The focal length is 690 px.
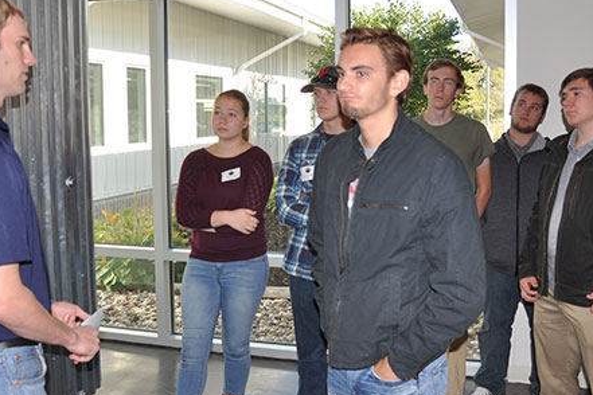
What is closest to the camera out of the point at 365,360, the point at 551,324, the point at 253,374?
the point at 365,360

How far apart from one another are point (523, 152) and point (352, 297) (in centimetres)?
270

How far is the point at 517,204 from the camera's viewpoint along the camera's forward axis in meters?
4.36

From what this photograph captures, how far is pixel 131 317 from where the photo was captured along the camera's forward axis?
5.99 m

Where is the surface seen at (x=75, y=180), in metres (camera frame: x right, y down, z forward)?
(-1.00, -0.08, 3.10)

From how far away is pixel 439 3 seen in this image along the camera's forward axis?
5.07 metres

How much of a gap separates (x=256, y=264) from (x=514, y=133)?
6.47 feet

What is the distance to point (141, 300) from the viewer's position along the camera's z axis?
236 inches

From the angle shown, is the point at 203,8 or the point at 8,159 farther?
the point at 203,8

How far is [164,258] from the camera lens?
5752 mm

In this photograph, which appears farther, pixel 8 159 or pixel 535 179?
pixel 535 179

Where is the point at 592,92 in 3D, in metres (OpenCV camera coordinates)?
(1.33, -0.47, 3.12)

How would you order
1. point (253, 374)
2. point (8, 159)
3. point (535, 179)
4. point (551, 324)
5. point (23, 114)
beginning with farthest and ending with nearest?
1. point (253, 374)
2. point (535, 179)
3. point (551, 324)
4. point (23, 114)
5. point (8, 159)

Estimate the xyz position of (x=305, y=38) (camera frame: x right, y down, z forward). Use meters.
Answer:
(0.07, -1.26, 5.47)

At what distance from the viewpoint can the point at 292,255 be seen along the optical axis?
11.2 feet

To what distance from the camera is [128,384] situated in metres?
4.80

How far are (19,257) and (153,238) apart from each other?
4.19 m

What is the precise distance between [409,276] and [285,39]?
3.83 m

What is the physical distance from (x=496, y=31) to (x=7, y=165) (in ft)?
13.3

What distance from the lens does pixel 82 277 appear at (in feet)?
10.2

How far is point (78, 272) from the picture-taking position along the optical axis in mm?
3094

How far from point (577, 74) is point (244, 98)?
166 centimetres

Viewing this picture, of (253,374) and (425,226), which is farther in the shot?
(253,374)
